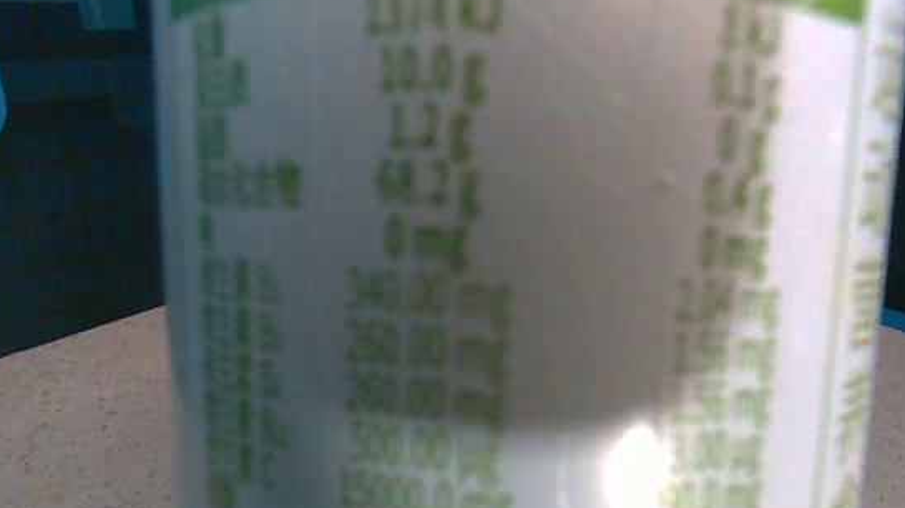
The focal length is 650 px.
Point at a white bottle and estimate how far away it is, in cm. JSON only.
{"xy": [507, 337], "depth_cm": 4.2}
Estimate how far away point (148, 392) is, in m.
0.42
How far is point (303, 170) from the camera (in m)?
0.04
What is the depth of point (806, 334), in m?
0.04
